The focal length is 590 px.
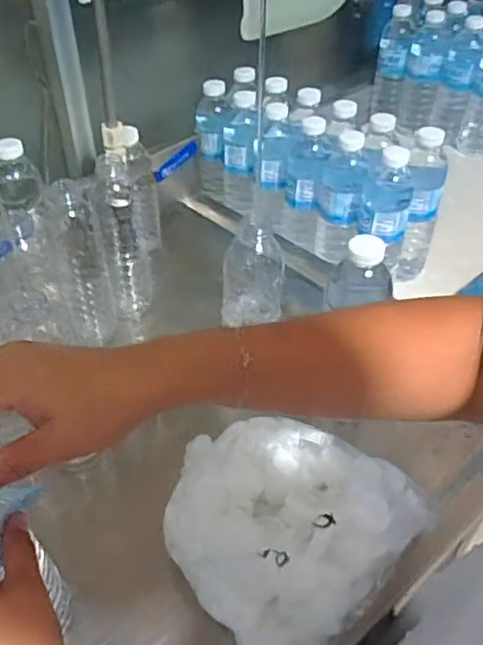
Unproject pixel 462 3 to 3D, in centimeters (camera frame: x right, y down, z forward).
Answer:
(36.0, -52.4, 106.1)

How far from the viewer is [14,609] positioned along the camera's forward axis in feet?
0.973

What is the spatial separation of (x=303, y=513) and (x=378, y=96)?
0.891 m

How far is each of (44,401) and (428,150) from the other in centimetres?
59.3

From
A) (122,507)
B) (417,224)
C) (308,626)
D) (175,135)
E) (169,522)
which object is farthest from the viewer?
(175,135)

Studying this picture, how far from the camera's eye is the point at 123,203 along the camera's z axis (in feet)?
2.440

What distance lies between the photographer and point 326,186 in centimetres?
75.8

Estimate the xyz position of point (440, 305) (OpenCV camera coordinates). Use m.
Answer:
(0.123, -0.009, 0.387)

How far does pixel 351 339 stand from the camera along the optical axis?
370 mm

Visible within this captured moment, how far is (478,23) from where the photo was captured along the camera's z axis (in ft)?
3.379

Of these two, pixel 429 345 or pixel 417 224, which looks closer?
pixel 429 345

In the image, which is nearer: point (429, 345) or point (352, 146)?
point (429, 345)

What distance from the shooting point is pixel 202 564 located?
17.33 inches

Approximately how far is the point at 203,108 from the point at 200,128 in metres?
0.037

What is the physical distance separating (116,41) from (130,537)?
0.874 m

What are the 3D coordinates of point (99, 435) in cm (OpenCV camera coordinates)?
(-7.8, 6.3, 31.1)

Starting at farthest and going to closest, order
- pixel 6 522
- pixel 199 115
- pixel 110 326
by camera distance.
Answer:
pixel 199 115 → pixel 110 326 → pixel 6 522

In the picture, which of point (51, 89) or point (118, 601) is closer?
point (118, 601)

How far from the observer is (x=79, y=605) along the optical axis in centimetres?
47.2

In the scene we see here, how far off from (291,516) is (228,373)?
8.32 inches

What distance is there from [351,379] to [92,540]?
0.975 ft

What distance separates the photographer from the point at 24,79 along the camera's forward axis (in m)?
0.902

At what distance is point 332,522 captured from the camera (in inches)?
17.72
